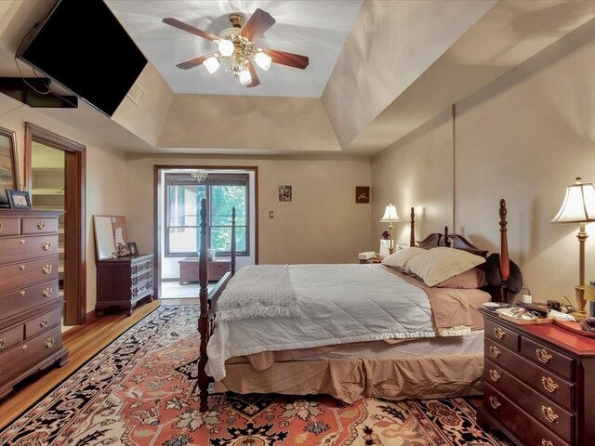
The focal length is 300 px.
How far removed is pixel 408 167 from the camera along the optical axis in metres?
3.90

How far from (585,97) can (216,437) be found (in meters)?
2.97

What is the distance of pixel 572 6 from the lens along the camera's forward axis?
1551 mm

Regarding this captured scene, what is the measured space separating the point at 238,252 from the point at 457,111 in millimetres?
5199

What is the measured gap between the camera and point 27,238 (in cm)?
232

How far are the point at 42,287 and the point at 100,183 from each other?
214 centimetres

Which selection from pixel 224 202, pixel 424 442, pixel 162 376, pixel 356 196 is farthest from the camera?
pixel 224 202

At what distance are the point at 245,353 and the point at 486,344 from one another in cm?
153

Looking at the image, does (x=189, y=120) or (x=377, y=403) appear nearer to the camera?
(x=377, y=403)

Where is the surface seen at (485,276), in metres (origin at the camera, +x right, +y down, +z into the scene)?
(1.47, 0.42, 2.30)

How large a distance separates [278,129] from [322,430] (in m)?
3.85

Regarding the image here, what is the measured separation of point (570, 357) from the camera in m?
1.26

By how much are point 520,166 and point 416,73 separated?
3.39ft

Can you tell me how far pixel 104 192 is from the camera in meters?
4.29

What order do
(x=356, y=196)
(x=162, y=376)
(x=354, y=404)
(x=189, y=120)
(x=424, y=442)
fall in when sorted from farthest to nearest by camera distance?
1. (x=356, y=196)
2. (x=189, y=120)
3. (x=162, y=376)
4. (x=354, y=404)
5. (x=424, y=442)

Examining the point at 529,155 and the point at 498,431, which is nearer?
the point at 498,431

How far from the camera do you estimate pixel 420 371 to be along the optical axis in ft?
6.98

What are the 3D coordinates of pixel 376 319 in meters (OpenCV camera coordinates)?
(0.55, 0.67, 2.07)

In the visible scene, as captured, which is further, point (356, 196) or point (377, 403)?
point (356, 196)

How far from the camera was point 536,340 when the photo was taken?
143cm

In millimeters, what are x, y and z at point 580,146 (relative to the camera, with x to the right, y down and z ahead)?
(1700, -460, 1775)

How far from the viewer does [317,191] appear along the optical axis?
513 cm

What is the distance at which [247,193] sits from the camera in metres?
7.07
